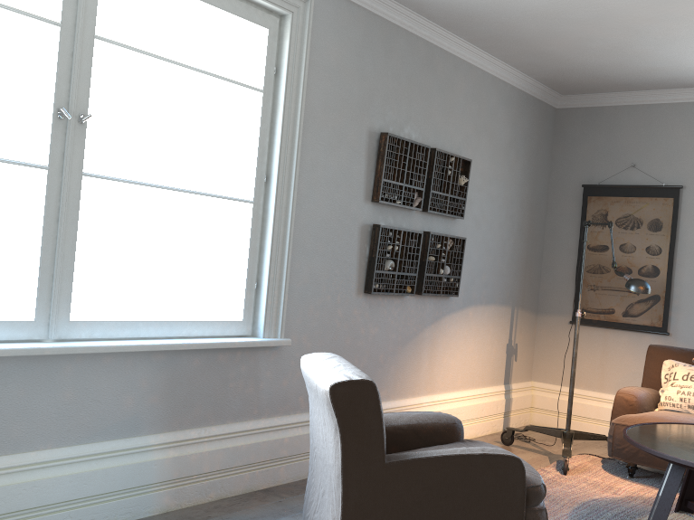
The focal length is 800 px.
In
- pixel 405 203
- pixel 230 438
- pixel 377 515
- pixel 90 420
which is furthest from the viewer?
pixel 405 203

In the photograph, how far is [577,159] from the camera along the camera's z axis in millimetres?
6548

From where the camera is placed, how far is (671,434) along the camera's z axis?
13.0 feet

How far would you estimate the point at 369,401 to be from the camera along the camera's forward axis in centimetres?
282

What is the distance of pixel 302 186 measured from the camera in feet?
14.0

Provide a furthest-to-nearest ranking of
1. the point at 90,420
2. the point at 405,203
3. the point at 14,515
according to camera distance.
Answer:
the point at 405,203, the point at 90,420, the point at 14,515

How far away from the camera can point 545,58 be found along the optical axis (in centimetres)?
555

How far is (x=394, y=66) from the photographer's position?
4842 millimetres

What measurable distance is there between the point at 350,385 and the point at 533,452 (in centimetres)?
315

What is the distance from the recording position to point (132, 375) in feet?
11.5

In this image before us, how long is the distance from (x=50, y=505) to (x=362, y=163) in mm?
2472

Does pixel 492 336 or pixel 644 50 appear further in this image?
pixel 492 336

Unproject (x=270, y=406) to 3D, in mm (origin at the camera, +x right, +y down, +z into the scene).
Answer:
(-395, 765, 4189)

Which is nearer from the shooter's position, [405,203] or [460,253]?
[405,203]

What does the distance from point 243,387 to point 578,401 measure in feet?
11.1

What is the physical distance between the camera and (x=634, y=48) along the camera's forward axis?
16.8 feet

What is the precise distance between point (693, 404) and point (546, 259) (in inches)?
76.3

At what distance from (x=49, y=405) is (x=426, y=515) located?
5.03 ft

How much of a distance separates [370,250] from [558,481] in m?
1.75

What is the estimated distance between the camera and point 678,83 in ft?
19.2

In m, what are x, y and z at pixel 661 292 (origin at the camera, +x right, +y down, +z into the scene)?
(2.39, 0.25, 6.03)

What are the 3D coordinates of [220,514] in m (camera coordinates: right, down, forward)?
(-0.58, 1.16, 3.67)

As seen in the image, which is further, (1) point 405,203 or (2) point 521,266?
(2) point 521,266
